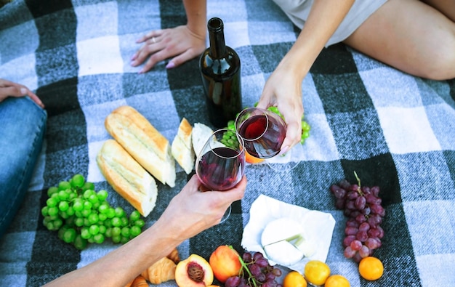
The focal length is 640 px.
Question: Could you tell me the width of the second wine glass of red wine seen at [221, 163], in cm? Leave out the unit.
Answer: 9

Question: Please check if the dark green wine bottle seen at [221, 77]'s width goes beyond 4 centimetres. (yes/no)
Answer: Yes.

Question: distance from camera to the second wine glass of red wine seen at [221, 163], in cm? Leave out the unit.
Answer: 114

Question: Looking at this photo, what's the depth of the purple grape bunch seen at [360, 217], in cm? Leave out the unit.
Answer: 134

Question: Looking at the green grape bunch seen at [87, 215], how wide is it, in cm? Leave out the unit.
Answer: 14

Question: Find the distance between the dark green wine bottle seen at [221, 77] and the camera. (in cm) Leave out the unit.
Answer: 132

